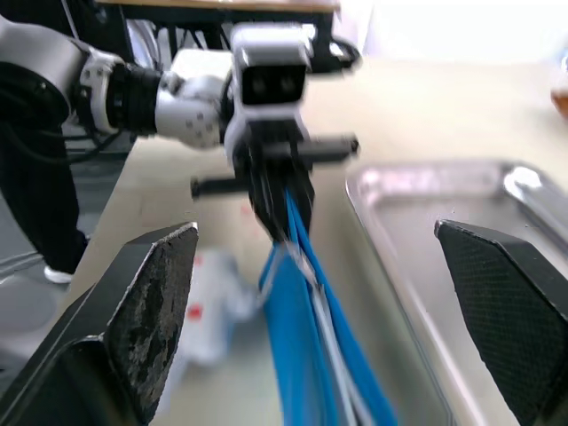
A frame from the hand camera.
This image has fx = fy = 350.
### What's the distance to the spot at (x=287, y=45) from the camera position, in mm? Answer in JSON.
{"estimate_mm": 211}

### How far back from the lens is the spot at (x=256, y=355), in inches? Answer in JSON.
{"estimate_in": 8.2}

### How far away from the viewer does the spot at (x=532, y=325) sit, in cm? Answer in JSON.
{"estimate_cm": 6.3}

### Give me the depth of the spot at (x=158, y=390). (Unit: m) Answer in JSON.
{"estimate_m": 0.071}

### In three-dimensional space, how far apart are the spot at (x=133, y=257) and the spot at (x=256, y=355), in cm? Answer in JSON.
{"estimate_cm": 15.9}

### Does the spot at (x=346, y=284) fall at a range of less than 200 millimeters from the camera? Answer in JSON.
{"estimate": false}

